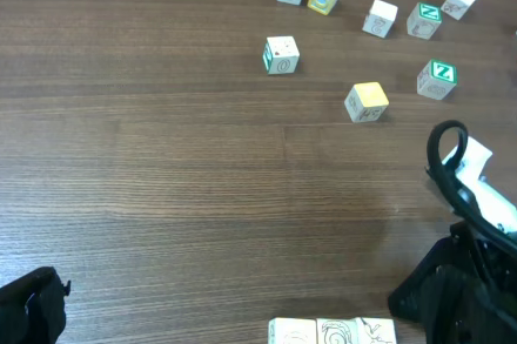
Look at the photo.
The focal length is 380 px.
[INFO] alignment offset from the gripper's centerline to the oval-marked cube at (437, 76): 8.3 inches to the right; 1.5 inches down.
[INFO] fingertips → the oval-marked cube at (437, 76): 16.1 inches.
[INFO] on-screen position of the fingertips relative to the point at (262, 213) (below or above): Below.
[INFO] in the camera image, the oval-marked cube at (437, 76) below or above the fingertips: Above.
